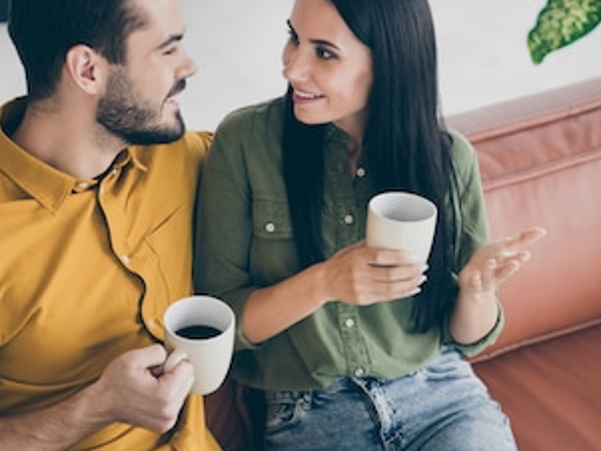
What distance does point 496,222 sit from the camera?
7.74 feet

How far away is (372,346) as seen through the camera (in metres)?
2.11

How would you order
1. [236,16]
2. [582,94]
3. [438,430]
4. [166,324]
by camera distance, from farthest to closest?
[236,16], [582,94], [438,430], [166,324]

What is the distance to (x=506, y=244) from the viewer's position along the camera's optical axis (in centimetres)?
201

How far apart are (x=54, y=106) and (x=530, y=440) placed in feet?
2.93

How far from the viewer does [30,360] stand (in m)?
1.88

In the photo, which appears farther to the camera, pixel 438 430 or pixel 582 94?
pixel 582 94

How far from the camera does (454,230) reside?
216 cm

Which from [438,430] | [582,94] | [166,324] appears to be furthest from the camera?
[582,94]

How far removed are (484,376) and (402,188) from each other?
1.52 ft

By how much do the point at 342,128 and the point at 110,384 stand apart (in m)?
0.55

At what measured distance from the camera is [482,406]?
2177 mm

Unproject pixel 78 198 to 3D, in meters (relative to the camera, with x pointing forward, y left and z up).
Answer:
(1.91, 0.28, 0.03)

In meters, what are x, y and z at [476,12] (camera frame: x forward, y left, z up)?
(4.61, -0.54, 0.65)

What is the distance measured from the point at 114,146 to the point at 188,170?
15 centimetres

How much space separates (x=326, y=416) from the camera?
6.99 feet

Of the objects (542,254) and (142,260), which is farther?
(542,254)

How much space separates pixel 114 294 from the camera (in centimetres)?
193

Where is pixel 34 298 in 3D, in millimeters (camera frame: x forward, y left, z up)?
(1864, 327, -90)

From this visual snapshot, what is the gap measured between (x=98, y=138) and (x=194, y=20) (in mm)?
2580

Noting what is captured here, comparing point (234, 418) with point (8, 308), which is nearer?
point (8, 308)

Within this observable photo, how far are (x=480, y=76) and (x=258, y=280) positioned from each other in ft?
7.47

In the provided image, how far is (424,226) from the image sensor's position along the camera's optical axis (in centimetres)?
184
